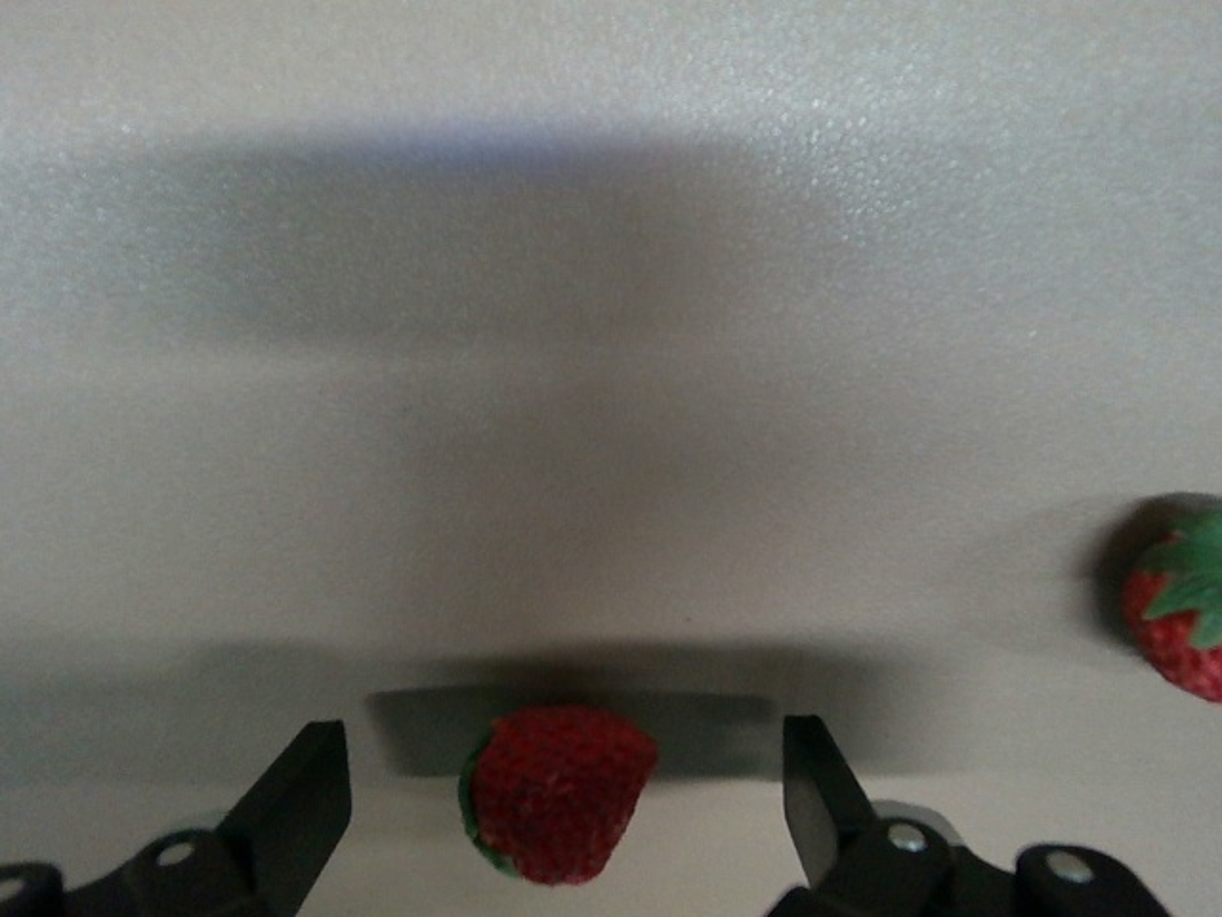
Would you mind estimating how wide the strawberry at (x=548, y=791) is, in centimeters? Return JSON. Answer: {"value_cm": 2.9}
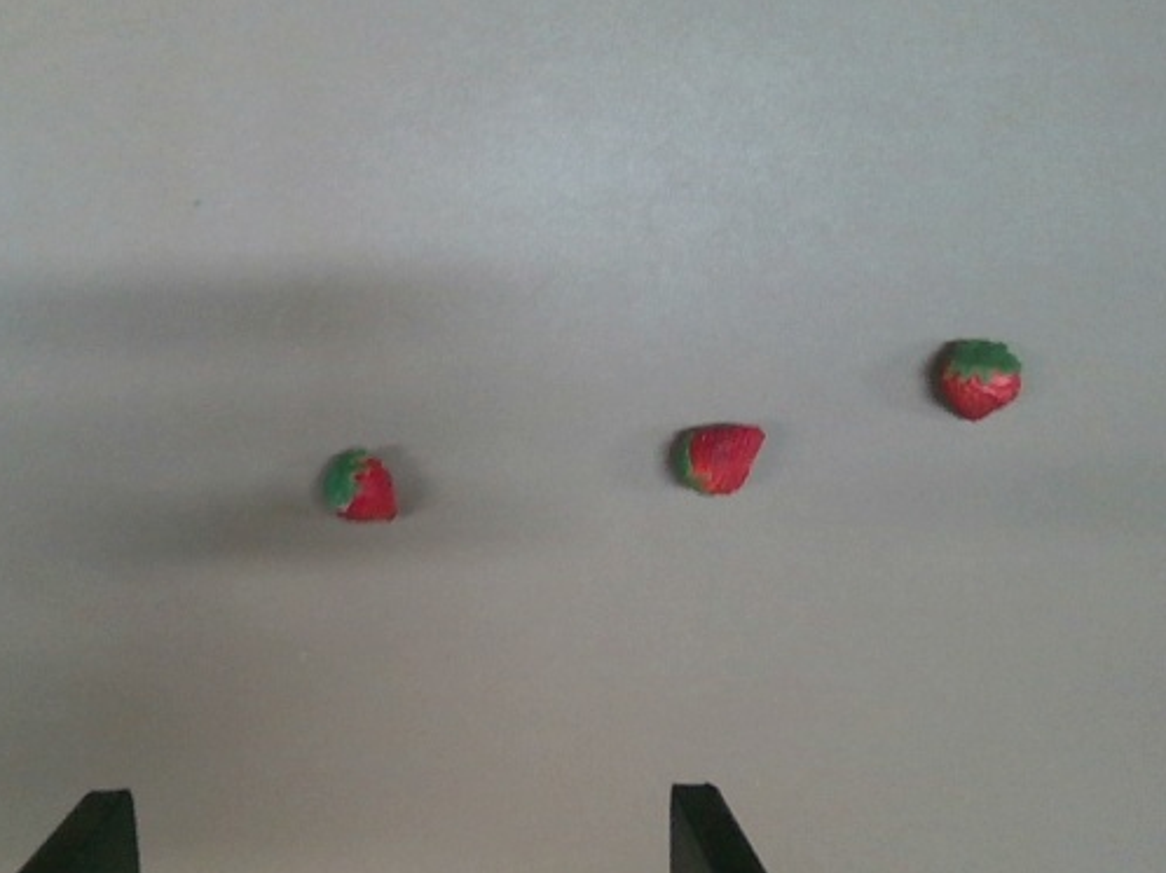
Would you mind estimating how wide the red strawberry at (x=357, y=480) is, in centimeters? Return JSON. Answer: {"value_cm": 3.1}
